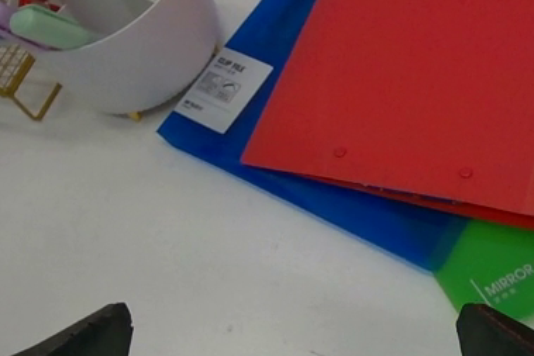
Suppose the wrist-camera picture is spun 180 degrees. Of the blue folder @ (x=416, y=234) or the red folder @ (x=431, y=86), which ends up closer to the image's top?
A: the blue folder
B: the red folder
A
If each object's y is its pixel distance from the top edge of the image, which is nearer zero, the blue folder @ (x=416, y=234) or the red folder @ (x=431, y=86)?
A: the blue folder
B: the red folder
B
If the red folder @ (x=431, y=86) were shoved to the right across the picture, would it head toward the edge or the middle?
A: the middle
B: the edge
B
